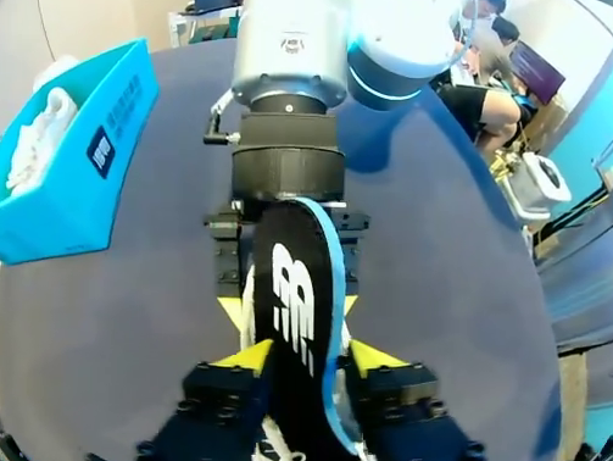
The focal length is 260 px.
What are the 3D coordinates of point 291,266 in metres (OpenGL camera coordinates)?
(-0.007, -0.017, -0.125)

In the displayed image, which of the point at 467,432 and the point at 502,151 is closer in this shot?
the point at 467,432

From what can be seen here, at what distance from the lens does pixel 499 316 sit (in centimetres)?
26.6

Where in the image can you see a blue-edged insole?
[296, 335]

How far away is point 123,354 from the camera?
20.5 centimetres

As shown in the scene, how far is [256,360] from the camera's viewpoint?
9.8 cm

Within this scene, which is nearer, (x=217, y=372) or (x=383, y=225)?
(x=217, y=372)

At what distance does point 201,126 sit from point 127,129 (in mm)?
127

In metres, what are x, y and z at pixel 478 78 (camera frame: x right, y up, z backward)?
(1.067, 0.976, -1.145)

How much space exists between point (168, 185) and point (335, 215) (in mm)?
246

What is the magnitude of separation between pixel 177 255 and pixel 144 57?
38.5 centimetres

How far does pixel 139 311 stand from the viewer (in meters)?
0.232

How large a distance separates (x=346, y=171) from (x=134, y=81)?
389 mm

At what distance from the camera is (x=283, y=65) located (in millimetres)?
151

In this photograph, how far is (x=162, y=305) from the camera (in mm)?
239

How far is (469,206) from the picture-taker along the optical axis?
0.350 meters

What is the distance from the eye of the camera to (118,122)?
281 mm

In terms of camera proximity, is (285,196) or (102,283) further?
(102,283)
